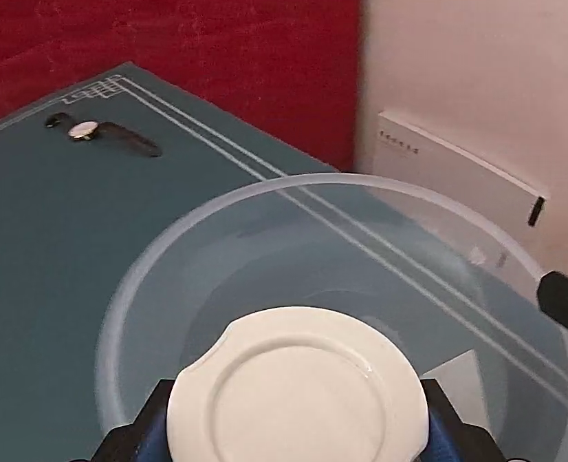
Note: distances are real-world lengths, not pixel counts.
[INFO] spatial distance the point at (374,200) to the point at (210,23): 19 inches
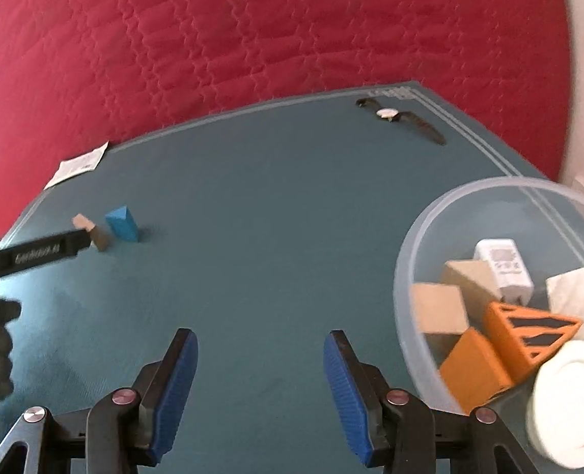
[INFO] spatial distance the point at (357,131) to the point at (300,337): 11 inches
